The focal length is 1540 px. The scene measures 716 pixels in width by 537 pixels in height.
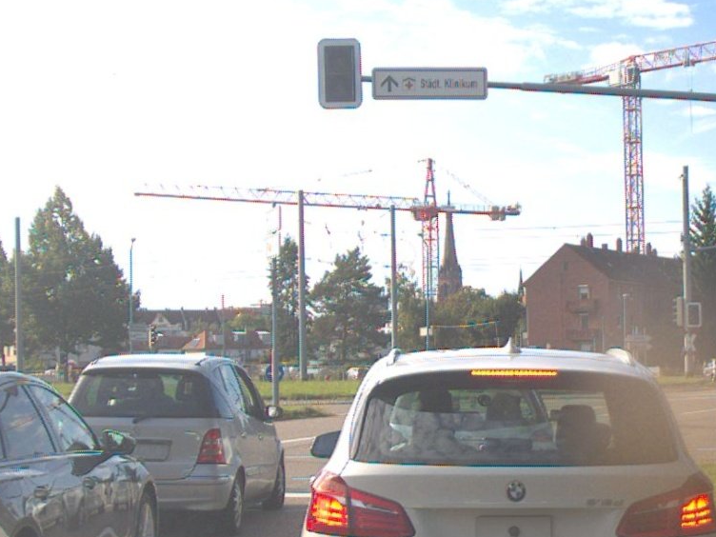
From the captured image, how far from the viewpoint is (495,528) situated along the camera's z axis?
5.86 m

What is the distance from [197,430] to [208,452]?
0.66 feet

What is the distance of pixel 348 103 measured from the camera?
2338 centimetres

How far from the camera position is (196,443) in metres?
13.4

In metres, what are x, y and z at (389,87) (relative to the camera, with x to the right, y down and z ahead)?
(0.49, -2.62, 23.64)

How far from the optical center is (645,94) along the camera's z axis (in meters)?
23.6

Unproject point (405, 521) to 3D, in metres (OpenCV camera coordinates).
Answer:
(0.18, 0.91, 5.78)

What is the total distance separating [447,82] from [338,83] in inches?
66.1

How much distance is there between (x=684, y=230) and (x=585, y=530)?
195 ft

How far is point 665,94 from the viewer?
23.6 metres

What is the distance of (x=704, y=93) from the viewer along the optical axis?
2361 cm

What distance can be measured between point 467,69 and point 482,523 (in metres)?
18.3

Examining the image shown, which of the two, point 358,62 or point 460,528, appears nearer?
point 460,528

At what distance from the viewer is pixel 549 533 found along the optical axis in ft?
18.9

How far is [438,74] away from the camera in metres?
23.6

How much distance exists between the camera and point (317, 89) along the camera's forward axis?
918 inches

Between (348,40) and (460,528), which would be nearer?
(460,528)

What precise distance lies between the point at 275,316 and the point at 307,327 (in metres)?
32.3

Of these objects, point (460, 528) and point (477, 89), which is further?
point (477, 89)

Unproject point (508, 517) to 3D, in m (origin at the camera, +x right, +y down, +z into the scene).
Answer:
(0.58, 0.91, 5.83)

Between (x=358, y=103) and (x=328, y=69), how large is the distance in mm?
665
